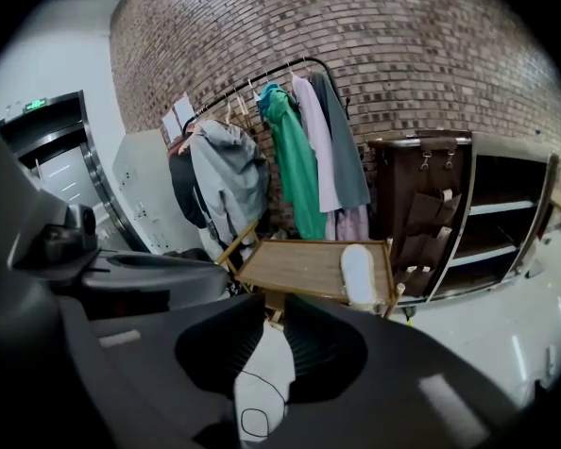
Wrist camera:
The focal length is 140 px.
Seen from the camera, which is farther off, the spot at pixel (289,258) or the spot at pixel (370,258)?
the spot at pixel (289,258)
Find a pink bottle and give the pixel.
I can't answer that: there isn't a pink bottle in the photo.
The spot at pixel (293,171) or the spot at pixel (230,221), farther from camera?
the spot at pixel (230,221)
Find the distance between the slipper at pixel (359,274) and the camera. Measure in centimeters.
43 centimeters
